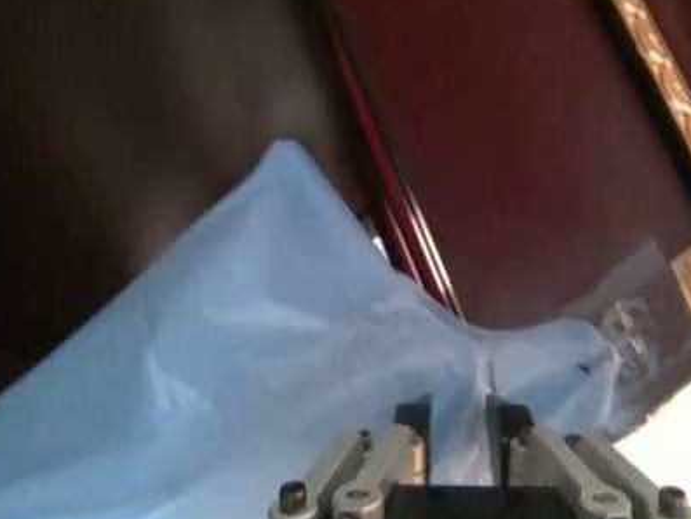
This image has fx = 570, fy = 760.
<question>Now find how far the point at column 590, row 256 is from the point at column 117, row 363. Report lengths in inches. Use a full sentence.</question>
<answer>A straight line from the point at column 117, row 363 to the point at column 590, row 256 would be 9.1 inches long.</answer>
<question>Not the pixel distance, the real one: how far is the point at column 528, row 500 from the point at column 261, row 190? Report lengths in inches. Reply in plain English.</question>
<answer>Straight-line distance, the point at column 528, row 500 to the point at column 261, row 190: 7.6 inches.</answer>
<question>How far from the point at column 446, row 63 is the point at column 442, row 40? Report lengths in inches. Use a full sentence.</question>
<answer>Between the point at column 442, row 40 and the point at column 446, row 63, the distance is 0.4 inches.</answer>
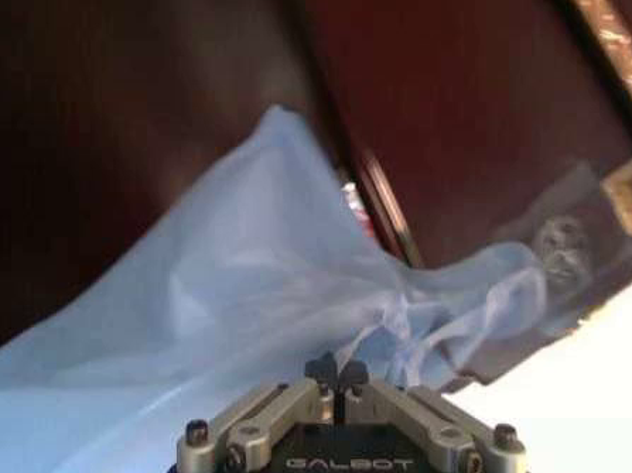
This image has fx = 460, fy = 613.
<question>Now find how far the point at column 301, row 453 is from the point at column 289, row 58. Report lengths in inches. Use a full sentence.</question>
<answer>A straight line from the point at column 289, row 58 to the point at column 301, row 453 would be 8.3 inches long.</answer>
<question>Not the pixel distance, the real one: how far is the point at column 332, row 156 from the point at column 243, row 156? Report lengths in inches. Reply in plain English.</question>
<answer>Straight-line distance, the point at column 332, row 156 to the point at column 243, row 156: 2.2 inches.</answer>
<question>How far from the point at column 228, row 267 is the point at column 150, row 140? Report lengths in inches. Use a full sentence.</question>
<answer>Between the point at column 150, row 140 and the point at column 228, row 267, the distance is 4.5 inches.</answer>
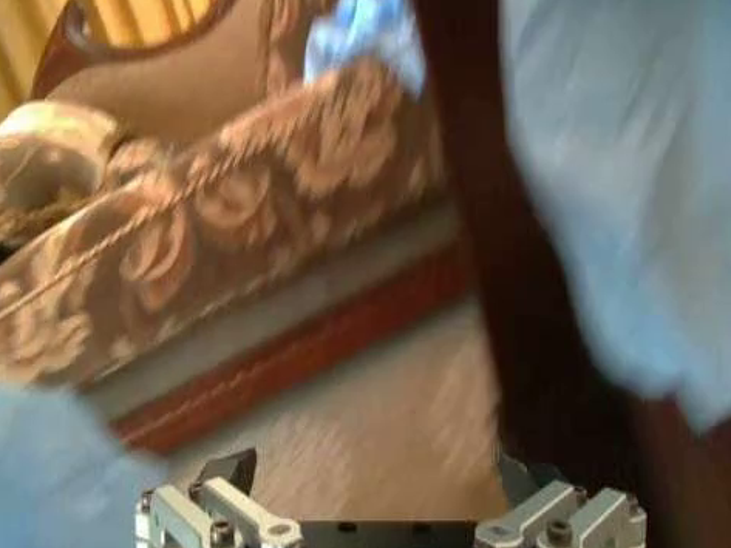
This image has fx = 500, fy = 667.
<question>Now find how far the point at column 51, row 377 is from the point at column 268, row 252. Report lengths in inches. Use a full sentence.</question>
<answer>A straight line from the point at column 268, row 252 to the point at column 51, row 377 would be 16.4 inches long.</answer>
<question>Not the pixel distance, the real one: how far is the point at column 14, row 345 from the point at column 16, row 244? Report lengths in inches. Reply in plain English.</question>
<answer>Straight-line distance, the point at column 14, row 345 to the point at column 16, row 244: 6.9 inches.</answer>
<question>How far from the point at column 588, row 31 is the point at column 430, row 199? Report lengths in inches. Use a full sentence.</question>
<answer>Between the point at column 430, row 199 and the point at column 588, row 31, the distance is 28.9 inches.</answer>
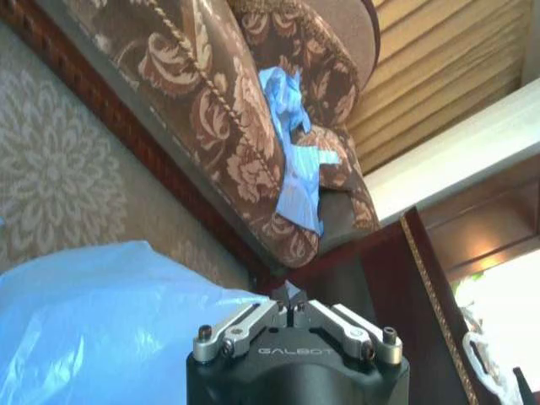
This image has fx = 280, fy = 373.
<question>Now find how far the point at column 222, row 26 is from the point at column 381, row 28. Report lengths in inches. Use a full sentence.</question>
<answer>A straight line from the point at column 381, row 28 to the point at column 222, row 26 would be 74.5 inches long.</answer>
<question>Not the pixel distance, the real one: how far is the point at column 493, row 297 from the point at column 283, row 235? Report lengths in inches. Reply in plain English.</question>
<answer>Straight-line distance, the point at column 493, row 297 to the point at column 283, row 235: 106.4 inches.</answer>
<question>How far from the point at column 366, row 270 is the point at column 353, row 201? Report lengths in inches. Use a full sentence.</question>
<answer>Between the point at column 353, row 201 and the point at column 366, row 270, the distance is 29.5 inches.</answer>
